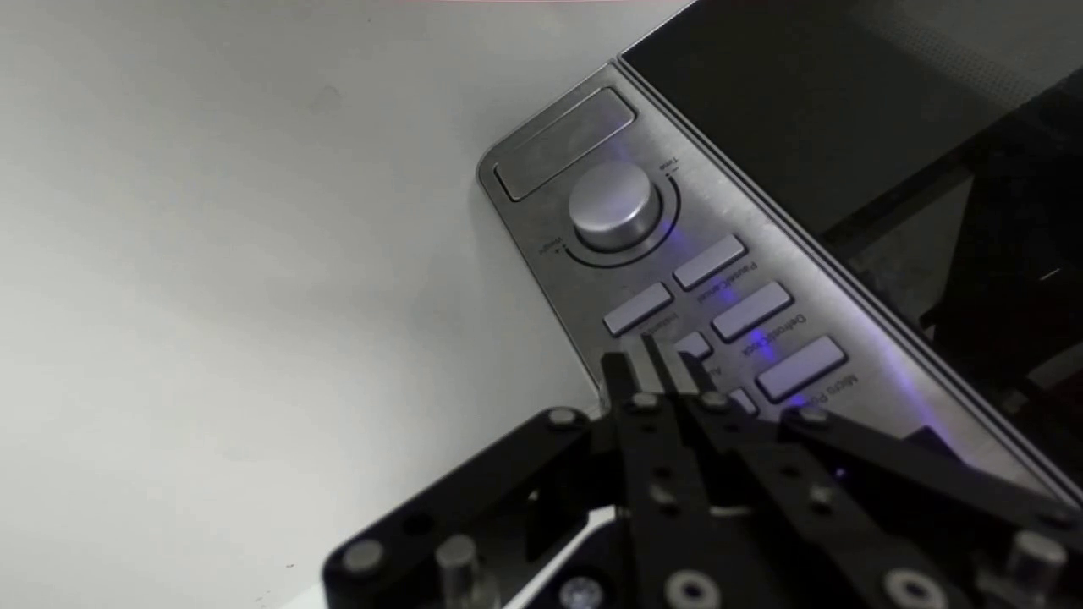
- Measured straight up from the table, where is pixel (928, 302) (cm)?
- It's 16.7 cm up.
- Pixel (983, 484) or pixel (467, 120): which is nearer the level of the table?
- It's pixel (467, 120).
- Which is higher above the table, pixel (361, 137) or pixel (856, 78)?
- Pixel (856, 78) is higher.
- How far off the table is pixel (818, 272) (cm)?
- It's 14.4 cm up.
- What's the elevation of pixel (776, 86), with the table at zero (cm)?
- It's 7.3 cm up.
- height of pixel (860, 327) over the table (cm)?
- It's 16.4 cm up.
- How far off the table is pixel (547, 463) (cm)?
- It's 17.9 cm up.
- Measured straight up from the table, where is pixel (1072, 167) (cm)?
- It's 15.5 cm up.
